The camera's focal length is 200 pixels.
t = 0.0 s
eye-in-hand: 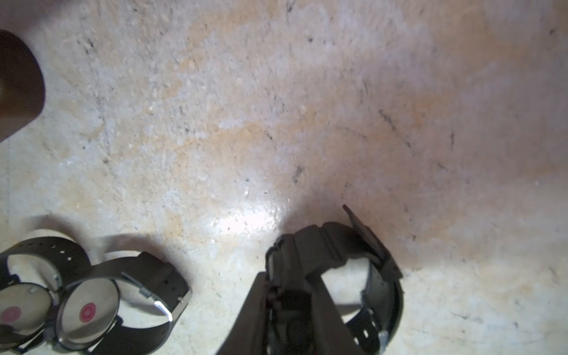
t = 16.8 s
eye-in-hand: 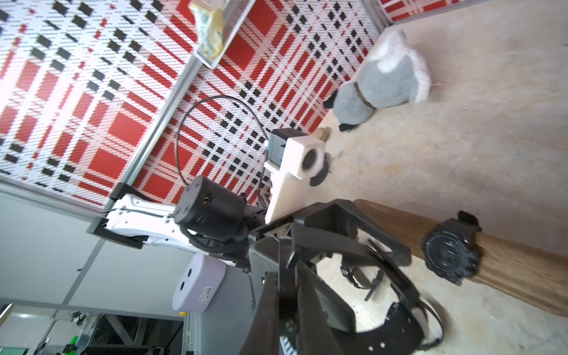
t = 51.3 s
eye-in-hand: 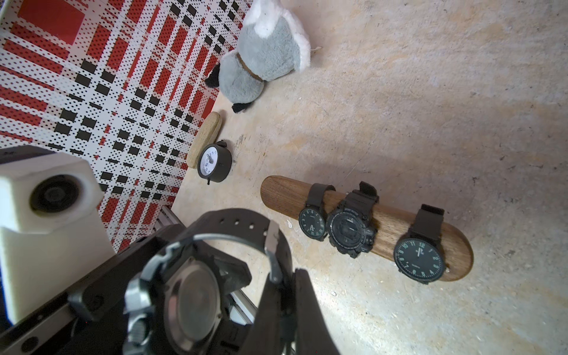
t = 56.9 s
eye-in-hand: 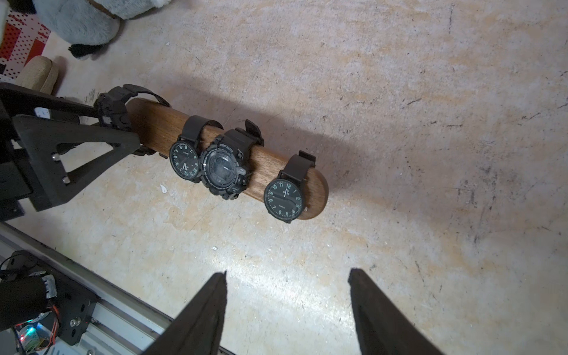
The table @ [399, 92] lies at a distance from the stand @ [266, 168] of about 0.21m.
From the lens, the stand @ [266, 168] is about 0.20m away.
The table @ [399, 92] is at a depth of 0.27m.
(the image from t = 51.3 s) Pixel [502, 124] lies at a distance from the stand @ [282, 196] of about 0.29m.
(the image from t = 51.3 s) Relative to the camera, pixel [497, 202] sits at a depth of 0.23m.
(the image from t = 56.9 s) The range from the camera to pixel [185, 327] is 0.06m.
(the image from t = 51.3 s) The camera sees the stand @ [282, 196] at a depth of 0.29m.
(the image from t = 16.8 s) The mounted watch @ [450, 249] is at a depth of 0.23m.
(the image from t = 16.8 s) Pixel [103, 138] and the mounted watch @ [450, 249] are 0.76m apart.
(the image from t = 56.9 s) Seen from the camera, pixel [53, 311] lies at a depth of 0.31m.
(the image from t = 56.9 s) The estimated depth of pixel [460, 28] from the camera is 0.26m.
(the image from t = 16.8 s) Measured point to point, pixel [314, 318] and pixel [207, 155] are 0.65m apart.
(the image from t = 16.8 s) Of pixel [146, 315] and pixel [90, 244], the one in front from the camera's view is pixel [90, 244].
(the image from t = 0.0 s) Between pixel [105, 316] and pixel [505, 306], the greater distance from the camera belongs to pixel [105, 316].
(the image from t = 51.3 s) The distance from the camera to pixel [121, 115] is 0.49m.
